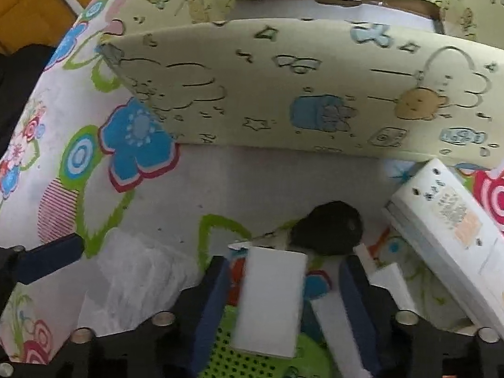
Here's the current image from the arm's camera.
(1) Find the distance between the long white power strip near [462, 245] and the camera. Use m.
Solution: Approximately 0.121 m.
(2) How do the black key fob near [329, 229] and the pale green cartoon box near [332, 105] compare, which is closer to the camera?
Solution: Looks like the pale green cartoon box.
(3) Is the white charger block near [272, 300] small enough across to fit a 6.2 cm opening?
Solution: Yes.
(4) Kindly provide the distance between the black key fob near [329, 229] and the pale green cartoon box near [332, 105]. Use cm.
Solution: Straight line: 6.9 cm.
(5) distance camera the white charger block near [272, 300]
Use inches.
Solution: Its depth is about 4.3 in.
